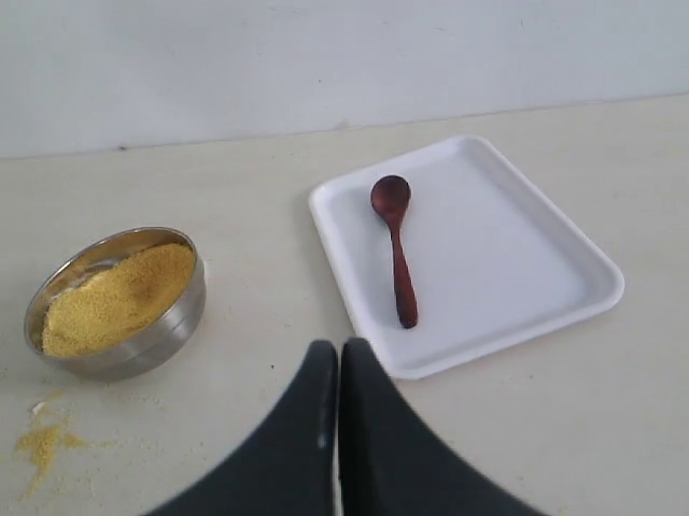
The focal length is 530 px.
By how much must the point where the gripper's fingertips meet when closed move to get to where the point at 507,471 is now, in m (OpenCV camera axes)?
(0.098, 0.108, 0.197)

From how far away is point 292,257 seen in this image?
508 millimetres

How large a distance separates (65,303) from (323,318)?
0.22m

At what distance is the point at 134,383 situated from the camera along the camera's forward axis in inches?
17.03

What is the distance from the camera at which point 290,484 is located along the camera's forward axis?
0.214ft

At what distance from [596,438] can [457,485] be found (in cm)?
30.3

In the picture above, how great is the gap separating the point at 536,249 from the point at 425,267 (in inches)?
3.64

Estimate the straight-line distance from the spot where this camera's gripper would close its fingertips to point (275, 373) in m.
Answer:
0.30

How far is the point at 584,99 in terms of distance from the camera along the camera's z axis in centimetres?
58.8

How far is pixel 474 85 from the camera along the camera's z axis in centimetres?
59.9

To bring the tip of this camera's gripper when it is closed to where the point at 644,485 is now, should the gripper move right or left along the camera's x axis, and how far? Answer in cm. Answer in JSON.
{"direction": "right", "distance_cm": 16.7}

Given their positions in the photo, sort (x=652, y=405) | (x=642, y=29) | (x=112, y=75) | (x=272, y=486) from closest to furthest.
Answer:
(x=272, y=486), (x=652, y=405), (x=642, y=29), (x=112, y=75)

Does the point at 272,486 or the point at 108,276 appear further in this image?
the point at 108,276

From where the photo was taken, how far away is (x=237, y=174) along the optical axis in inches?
25.40

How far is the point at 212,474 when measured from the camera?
6.8 centimetres

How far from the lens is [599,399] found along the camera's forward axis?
0.34 metres

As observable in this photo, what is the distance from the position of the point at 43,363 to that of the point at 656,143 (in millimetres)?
602

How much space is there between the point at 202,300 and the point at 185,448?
0.12 metres

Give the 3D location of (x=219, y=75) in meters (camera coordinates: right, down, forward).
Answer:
(-0.150, -0.195, 0.649)

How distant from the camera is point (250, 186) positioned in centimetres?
62.0

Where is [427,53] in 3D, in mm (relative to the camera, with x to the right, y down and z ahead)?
(93, -199, 582)

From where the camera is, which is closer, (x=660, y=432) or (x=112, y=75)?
(x=660, y=432)

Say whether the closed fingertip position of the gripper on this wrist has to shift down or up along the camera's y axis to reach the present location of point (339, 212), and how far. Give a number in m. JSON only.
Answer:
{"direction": "up", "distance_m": 0.056}

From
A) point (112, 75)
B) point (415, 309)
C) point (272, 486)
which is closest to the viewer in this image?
point (272, 486)

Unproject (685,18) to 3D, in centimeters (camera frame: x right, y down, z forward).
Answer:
(32.7, -20.7, 50.9)

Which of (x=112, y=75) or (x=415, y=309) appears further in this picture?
(x=112, y=75)

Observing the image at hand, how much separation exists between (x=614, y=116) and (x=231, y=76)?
43.4 cm
